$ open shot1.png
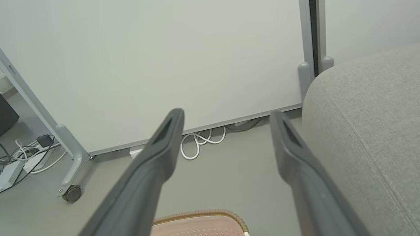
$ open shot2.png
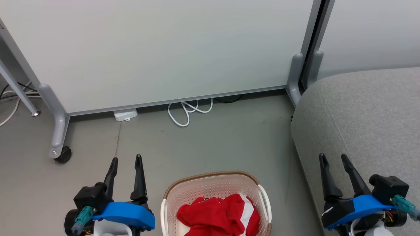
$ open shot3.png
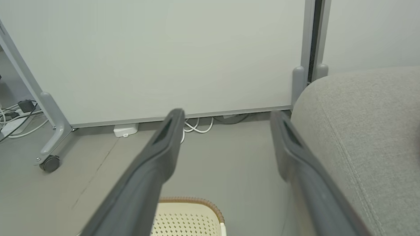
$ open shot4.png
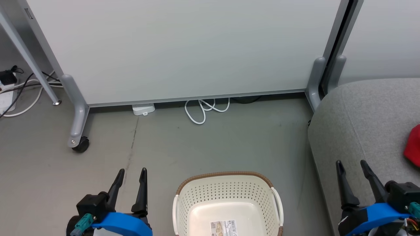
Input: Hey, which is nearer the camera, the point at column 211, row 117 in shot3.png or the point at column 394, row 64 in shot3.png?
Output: point at column 394, row 64 in shot3.png
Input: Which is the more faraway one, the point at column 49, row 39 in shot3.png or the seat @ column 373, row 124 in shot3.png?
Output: point at column 49, row 39 in shot3.png
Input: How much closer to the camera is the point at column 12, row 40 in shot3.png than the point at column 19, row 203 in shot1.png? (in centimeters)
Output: 23.4
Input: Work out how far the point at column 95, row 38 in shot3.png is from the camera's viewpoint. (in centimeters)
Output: 71.8
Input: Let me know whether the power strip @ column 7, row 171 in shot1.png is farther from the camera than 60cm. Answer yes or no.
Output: Yes
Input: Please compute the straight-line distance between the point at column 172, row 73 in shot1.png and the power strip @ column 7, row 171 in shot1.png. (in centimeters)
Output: 109.9
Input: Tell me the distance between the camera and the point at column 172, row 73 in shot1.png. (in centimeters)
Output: 75.1
